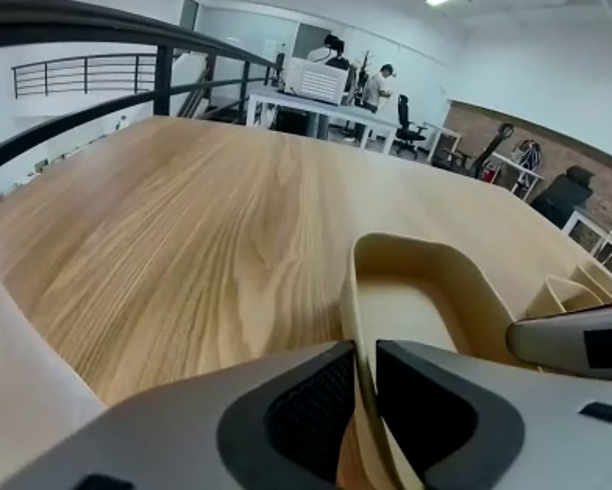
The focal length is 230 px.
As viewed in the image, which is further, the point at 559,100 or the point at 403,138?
the point at 403,138

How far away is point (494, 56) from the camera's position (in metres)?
2.46

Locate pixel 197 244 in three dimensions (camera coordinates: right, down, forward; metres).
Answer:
(-0.100, 0.000, 0.216)

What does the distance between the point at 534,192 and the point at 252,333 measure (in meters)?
3.67

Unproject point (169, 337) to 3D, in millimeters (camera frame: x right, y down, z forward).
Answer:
(-90, 60, 145)

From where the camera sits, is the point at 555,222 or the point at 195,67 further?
the point at 195,67

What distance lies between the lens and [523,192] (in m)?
2.26

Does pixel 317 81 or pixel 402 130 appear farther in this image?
pixel 402 130

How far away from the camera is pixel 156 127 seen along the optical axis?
474 millimetres

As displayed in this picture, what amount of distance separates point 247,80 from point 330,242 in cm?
214.4

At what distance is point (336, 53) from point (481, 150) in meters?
3.17

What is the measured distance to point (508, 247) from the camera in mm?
308

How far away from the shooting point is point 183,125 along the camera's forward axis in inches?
19.93

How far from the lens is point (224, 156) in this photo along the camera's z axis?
390 mm

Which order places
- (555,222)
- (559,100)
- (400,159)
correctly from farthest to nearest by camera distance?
(559,100), (555,222), (400,159)

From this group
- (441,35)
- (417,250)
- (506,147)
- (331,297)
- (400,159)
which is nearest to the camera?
(417,250)

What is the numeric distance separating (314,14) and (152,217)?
520.7cm

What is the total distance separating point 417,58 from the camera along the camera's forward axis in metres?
3.56

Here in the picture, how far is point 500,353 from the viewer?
0.11 m

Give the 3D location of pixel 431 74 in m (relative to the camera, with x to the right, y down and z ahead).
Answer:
(2.493, -3.653, 3.718)

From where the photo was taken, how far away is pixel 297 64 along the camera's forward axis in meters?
1.39

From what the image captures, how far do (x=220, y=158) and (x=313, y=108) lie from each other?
1397 millimetres

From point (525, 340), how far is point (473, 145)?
15.305ft
